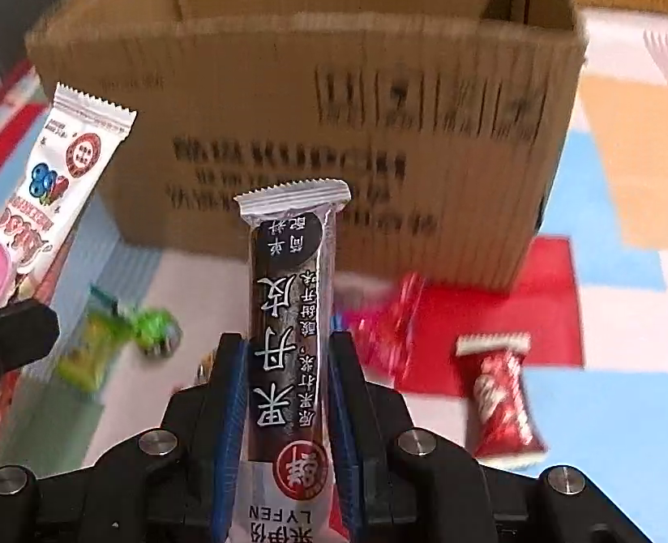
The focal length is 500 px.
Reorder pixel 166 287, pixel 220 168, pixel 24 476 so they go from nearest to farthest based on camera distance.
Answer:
1. pixel 24 476
2. pixel 220 168
3. pixel 166 287

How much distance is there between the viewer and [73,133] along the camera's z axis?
0.387ft

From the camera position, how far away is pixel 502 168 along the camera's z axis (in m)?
0.18

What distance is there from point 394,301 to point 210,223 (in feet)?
0.33

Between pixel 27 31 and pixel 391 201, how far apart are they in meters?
0.83

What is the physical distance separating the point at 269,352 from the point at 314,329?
0.036 feet

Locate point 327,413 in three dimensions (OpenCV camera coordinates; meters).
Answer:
(-0.001, 0.031, 0.105)

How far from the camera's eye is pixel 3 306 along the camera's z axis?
0.12 meters

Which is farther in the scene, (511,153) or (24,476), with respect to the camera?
(511,153)

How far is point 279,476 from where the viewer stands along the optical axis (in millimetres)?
101

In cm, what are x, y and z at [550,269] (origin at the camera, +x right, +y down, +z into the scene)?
(12.0, 0.1, 26.0)

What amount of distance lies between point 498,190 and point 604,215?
0.14 metres

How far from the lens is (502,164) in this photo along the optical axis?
17.9 centimetres

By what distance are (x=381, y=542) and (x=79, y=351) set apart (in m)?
0.22

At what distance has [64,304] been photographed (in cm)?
27.1

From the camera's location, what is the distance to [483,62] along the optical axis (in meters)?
0.14

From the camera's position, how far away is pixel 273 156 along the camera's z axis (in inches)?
7.89

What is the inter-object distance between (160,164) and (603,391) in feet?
0.79

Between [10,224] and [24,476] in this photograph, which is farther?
[10,224]

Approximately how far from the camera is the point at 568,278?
0.26m

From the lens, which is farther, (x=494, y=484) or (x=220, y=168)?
(x=220, y=168)

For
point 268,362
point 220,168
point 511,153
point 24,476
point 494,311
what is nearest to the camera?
point 24,476

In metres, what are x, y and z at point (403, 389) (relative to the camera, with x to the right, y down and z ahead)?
(0.033, 0.056, 0.231)
